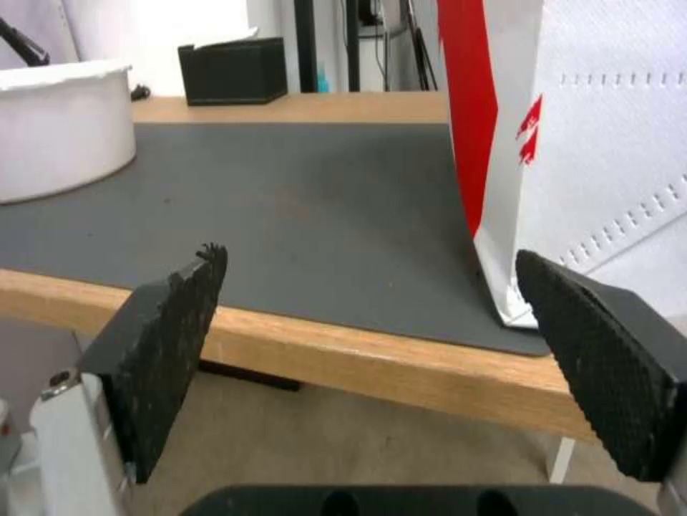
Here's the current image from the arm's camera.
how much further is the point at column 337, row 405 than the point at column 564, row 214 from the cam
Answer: approx. 0.989 m
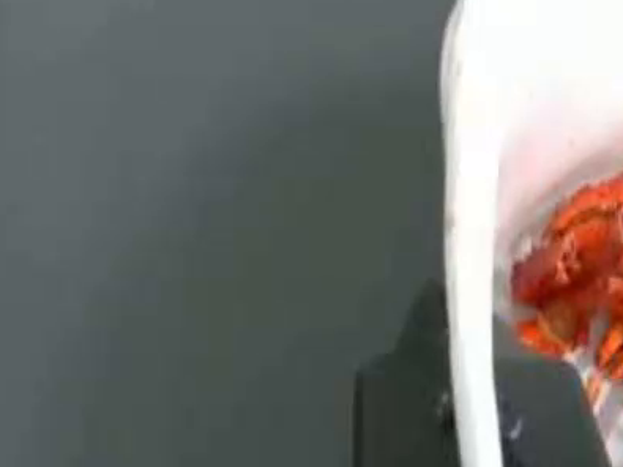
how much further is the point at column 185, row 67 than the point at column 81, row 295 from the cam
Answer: approx. 0.041 m
